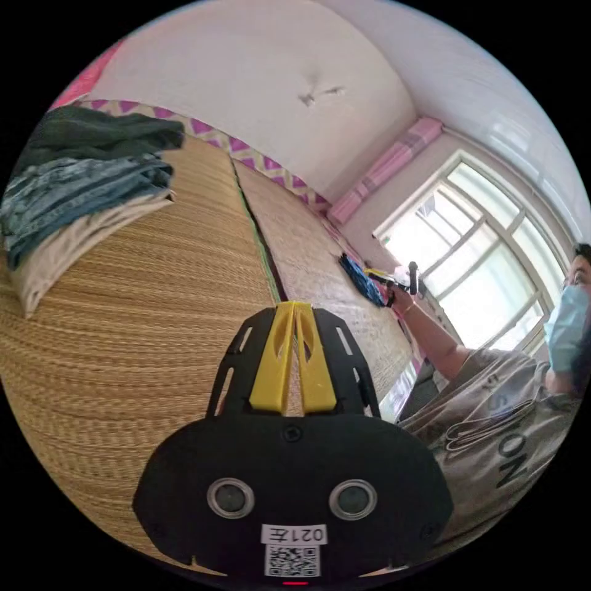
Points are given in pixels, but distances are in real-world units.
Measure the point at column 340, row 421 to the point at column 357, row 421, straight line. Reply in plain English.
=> Just about 6 mm.
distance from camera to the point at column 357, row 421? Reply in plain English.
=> I'd estimate 49 mm.
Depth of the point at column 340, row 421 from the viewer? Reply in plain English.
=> That's 49 mm.
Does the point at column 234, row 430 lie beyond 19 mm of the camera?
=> Yes
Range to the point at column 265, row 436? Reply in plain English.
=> Roughly 45 mm from the viewpoint.
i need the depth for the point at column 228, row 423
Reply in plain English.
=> Approximately 48 mm.
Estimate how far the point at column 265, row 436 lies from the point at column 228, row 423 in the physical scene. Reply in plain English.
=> ~14 mm
